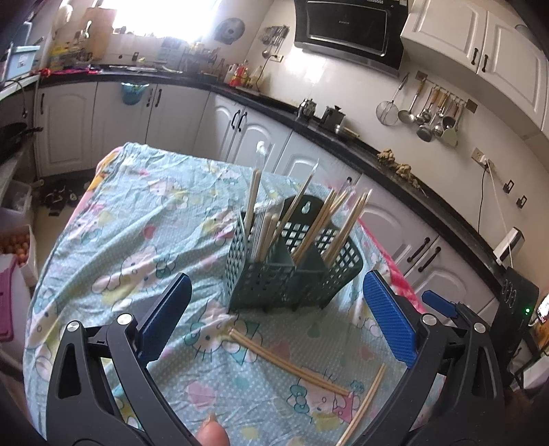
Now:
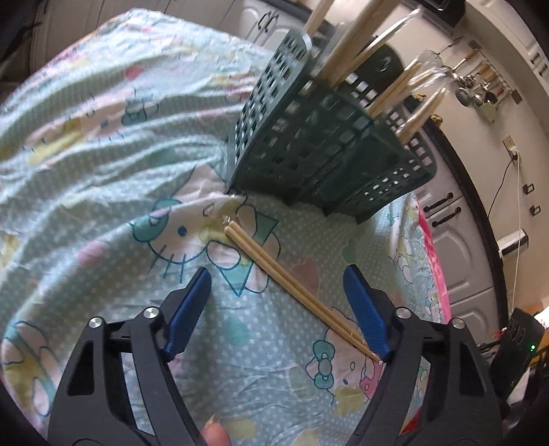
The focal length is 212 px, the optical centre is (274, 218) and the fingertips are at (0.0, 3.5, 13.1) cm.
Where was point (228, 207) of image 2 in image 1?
[229, 322]
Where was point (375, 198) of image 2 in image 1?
[325, 292]
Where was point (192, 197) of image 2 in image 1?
[209, 319]
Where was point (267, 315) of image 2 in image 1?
[257, 373]
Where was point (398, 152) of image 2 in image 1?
[322, 270]
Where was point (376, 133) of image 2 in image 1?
[300, 269]
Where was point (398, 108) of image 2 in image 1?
[330, 226]
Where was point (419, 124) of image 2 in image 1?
[348, 230]
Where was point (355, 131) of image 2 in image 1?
[286, 273]
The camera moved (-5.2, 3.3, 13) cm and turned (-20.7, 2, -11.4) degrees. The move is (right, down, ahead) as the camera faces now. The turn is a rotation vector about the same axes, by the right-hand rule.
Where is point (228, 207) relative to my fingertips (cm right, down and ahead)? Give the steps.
Same point in image 1: (229, 322)
Lens distortion: too large to triangulate
Estimated depth ≈ 14.9 cm
Right of the camera = (x - centre x) * depth / focal length = (228 - 274) * 14.9 / 212 = -3.2 cm
Down from the camera = (y - centre y) * depth / focal length = (207 - 218) * 14.9 / 212 = -0.8 cm
Offset = (right, down, depth) - fingertips = (-3.2, -0.8, 14.9) - (0.0, 3.5, 13.1) = (-3.2, -4.3, 1.8) cm
Between the fingers? no
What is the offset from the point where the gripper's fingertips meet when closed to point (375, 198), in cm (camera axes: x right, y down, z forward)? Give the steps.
Same point in image 1: (325, 292)
Lens distortion: too large to triangulate
Estimated depth ≈ 20.7 cm
Right of the camera ≈ 10.8 cm
Down from the camera ≈ -2.2 cm
Offset = (right, down, depth) - fingertips = (10.8, -2.2, 20.7) - (0.0, 3.5, 13.1) = (10.8, -5.7, 7.6) cm
Between the fingers? no
